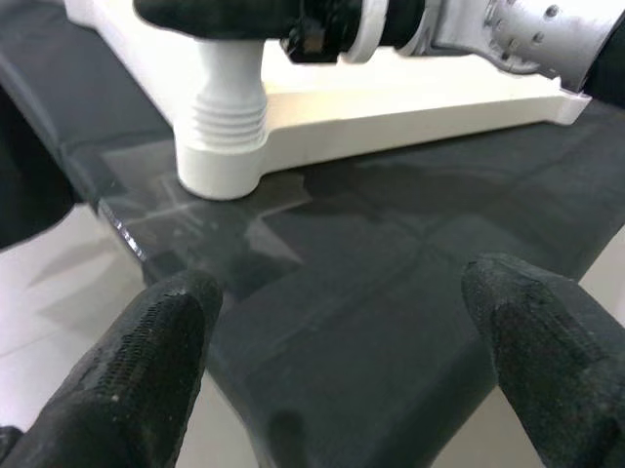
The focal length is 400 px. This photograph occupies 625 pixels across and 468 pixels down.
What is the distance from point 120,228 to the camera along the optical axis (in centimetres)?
21.3

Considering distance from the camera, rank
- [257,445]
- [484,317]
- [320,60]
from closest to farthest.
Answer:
[484,317]
[257,445]
[320,60]

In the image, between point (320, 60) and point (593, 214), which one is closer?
point (320, 60)

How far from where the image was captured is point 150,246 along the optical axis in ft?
0.670

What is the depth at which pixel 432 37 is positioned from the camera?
232 millimetres

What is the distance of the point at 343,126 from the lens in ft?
0.946

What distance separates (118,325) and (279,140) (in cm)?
20.6

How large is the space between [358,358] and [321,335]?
0.064 feet

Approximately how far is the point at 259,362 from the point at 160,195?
123 millimetres

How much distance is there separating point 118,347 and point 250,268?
0.455 feet

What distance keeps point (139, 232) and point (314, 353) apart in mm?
113

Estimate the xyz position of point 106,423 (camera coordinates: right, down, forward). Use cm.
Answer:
(-3.1, 2.7, 5.7)

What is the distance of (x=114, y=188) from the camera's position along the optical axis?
232 mm

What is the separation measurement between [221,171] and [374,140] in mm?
138

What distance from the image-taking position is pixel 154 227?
0.214m

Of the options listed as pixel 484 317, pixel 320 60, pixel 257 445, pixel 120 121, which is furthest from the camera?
pixel 120 121

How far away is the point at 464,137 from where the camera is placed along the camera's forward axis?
395 millimetres

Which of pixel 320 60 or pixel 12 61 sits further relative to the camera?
pixel 12 61

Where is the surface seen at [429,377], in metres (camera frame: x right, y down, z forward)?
(0.049, 0.064, 0.179)

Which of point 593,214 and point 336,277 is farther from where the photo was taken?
point 593,214

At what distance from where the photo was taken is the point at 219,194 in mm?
240

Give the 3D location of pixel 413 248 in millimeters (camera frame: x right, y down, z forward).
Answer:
(58, 8, 247)

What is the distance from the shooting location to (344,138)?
0.298 m
